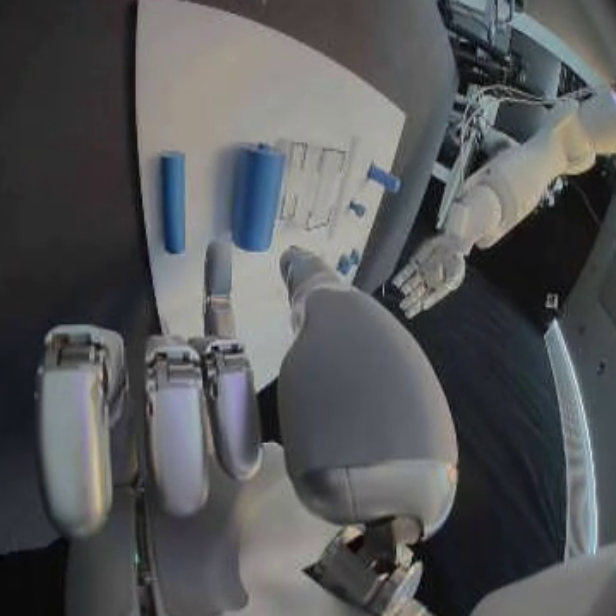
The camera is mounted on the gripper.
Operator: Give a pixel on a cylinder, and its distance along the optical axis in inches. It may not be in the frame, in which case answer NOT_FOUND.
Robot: (258,194), 5.7 inches
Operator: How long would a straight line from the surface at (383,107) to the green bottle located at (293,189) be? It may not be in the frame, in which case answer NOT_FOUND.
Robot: NOT_FOUND
